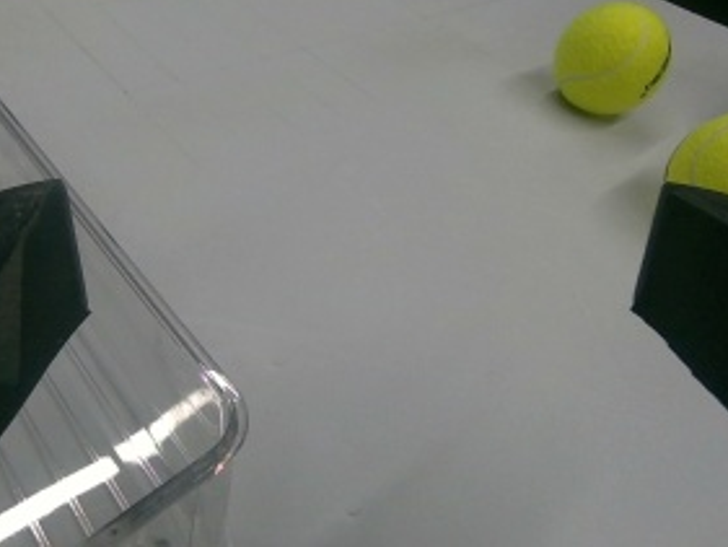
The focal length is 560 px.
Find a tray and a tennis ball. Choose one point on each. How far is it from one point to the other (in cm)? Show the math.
Tray: pixel (107, 473), depth ≈ 16.2 cm
Tennis ball: pixel (615, 40), depth ≈ 31.9 cm
Gap in the image plane ≈ 28.9 cm
Depth gap = 31.9 - 16.2 = 15.7 cm
Total distance = √(gap in the image plane² + depth gap²) = √(28.9² + 15.7²) = 32.9 cm
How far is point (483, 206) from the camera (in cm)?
27.9
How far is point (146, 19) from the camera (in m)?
0.356
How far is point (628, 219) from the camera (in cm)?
29.1
